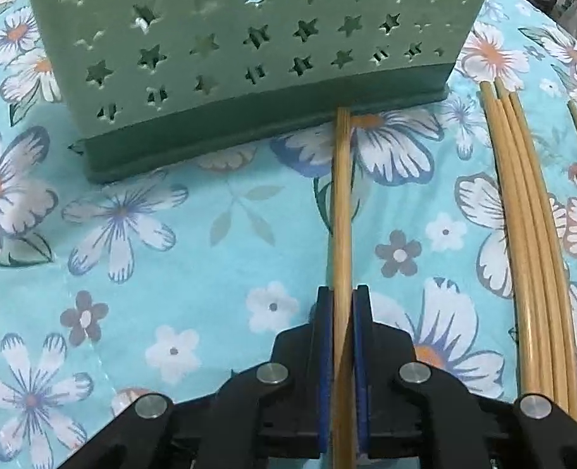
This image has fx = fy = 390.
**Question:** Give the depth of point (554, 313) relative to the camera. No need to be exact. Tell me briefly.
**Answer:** From the lens, point (554, 313) is about 12cm away.

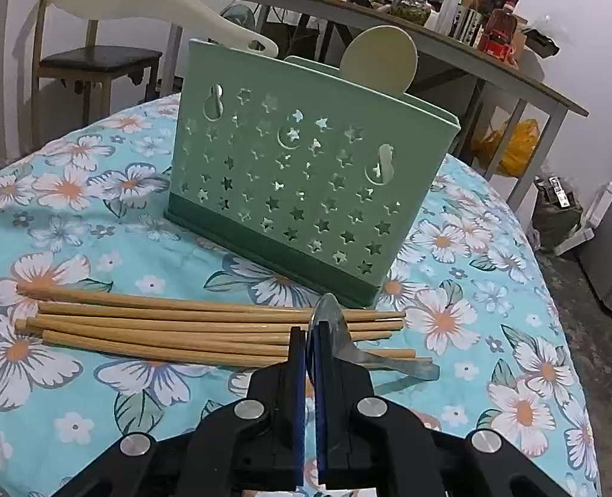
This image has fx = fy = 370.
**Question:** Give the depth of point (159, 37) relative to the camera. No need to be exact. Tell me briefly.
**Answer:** From the lens, point (159, 37) is about 154cm away.

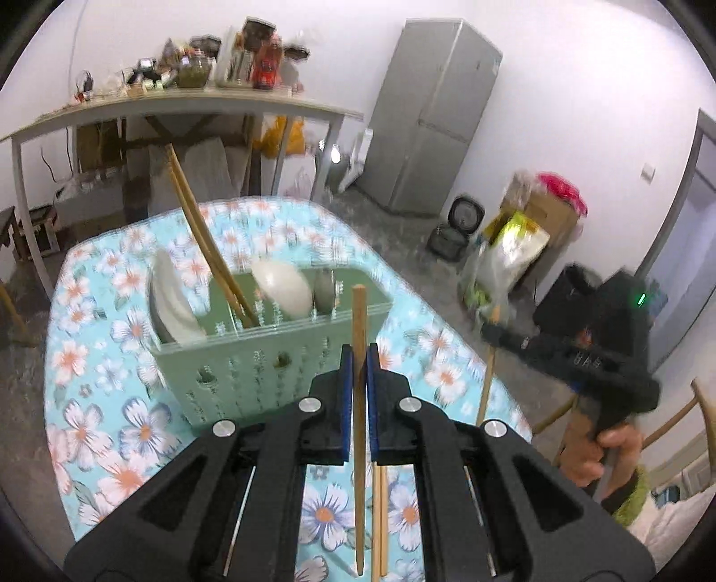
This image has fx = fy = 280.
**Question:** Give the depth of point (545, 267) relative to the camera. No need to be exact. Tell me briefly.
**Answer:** From the lens, point (545, 267) is about 170cm away.

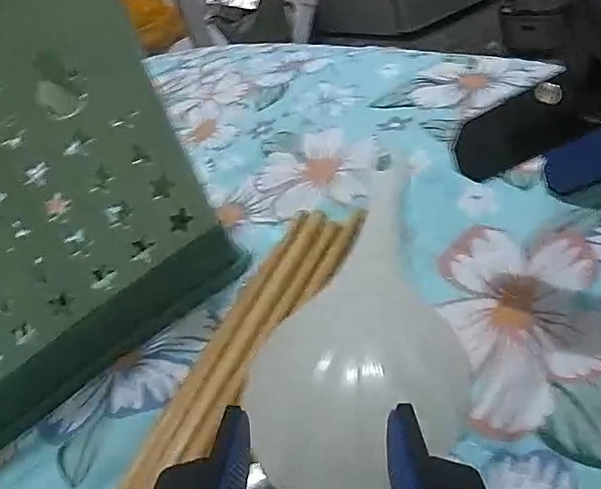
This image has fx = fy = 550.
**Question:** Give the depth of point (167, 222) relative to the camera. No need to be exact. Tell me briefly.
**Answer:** From the lens, point (167, 222) is about 21cm away.

